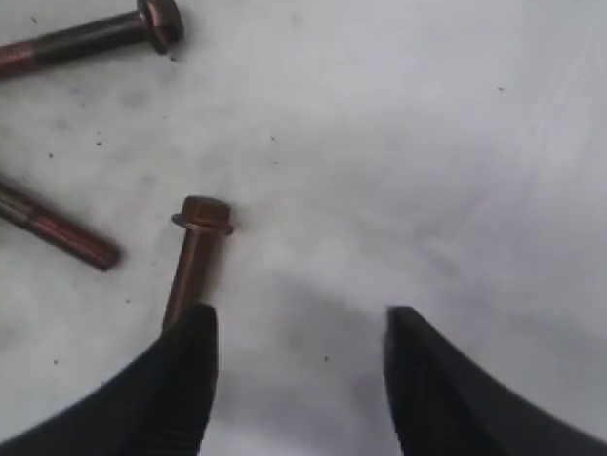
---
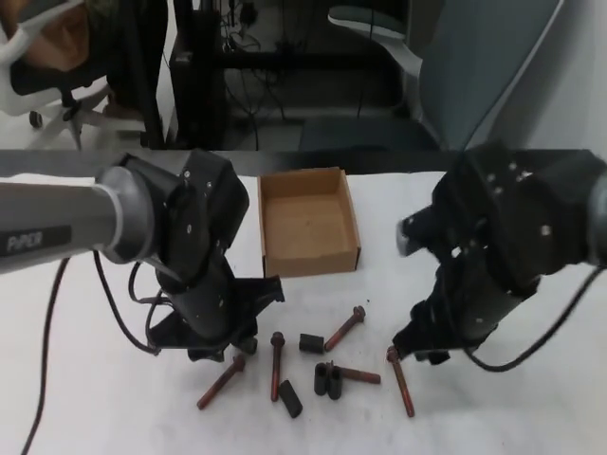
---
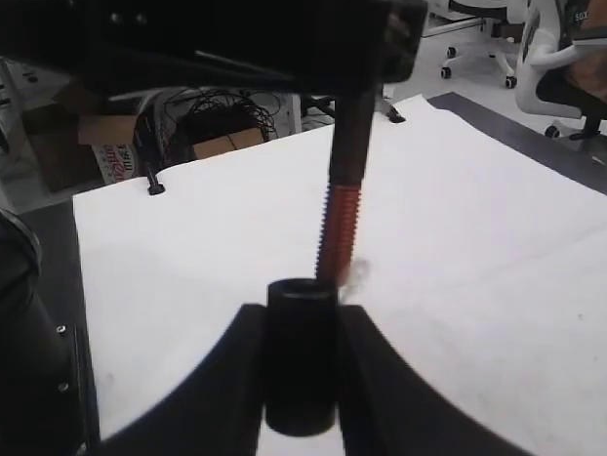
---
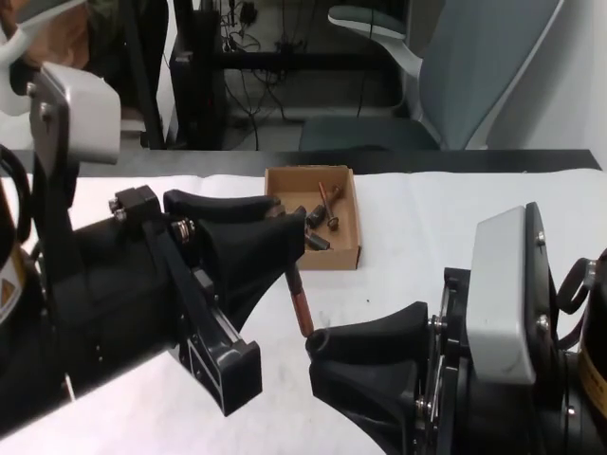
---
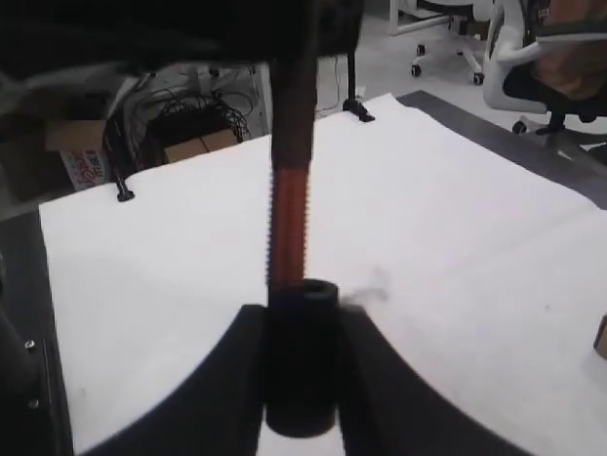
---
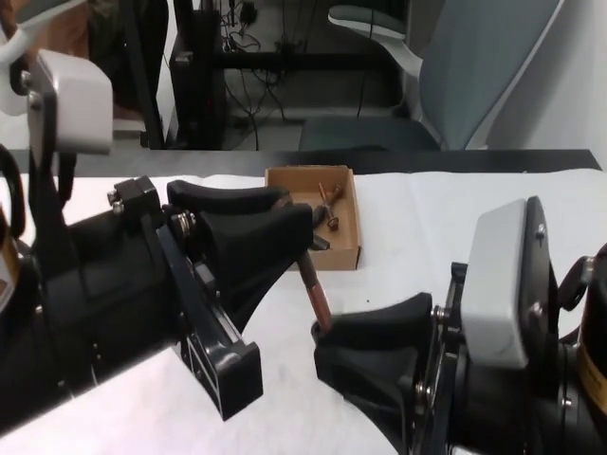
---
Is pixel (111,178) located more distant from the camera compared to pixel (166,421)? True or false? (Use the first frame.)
true
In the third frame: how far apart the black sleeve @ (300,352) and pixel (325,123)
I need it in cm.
253.6
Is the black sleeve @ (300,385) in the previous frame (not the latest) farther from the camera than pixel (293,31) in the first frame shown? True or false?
false
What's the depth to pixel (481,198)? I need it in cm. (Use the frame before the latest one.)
61.2
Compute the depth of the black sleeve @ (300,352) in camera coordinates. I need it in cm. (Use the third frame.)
10.8
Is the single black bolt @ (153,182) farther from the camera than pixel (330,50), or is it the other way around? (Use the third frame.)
single black bolt @ (153,182)
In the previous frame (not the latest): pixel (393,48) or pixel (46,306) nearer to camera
pixel (46,306)
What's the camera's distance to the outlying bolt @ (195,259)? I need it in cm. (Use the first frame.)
16.4
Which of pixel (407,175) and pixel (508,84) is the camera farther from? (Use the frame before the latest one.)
pixel (508,84)
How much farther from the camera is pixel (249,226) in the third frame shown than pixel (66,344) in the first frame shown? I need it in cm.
43.5
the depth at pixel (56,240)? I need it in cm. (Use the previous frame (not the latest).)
61.2
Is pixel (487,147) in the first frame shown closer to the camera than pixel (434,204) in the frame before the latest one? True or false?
true
